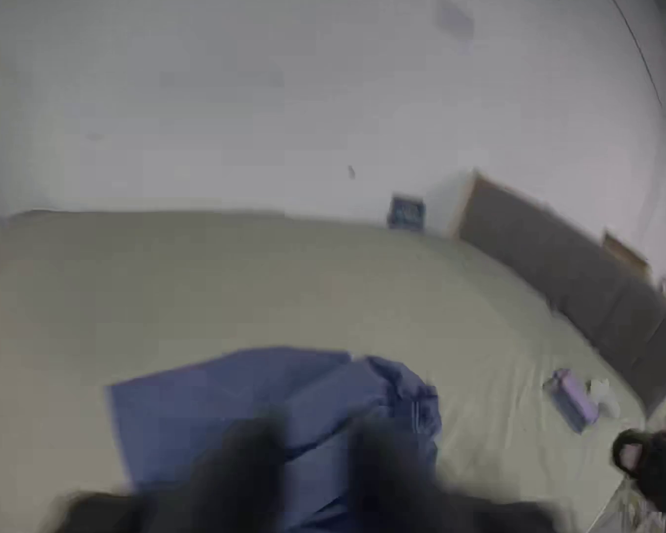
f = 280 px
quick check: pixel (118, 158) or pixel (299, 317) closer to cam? Pixel (299, 317) is closer.
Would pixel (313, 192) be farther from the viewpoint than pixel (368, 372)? yep
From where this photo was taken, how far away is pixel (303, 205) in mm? I'd say 1086mm.
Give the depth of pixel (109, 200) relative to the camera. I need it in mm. It's 805mm away.
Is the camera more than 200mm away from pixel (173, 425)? yep
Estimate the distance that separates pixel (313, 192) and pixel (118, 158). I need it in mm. roughly 757mm
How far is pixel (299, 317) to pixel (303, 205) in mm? Straight line: 668mm.
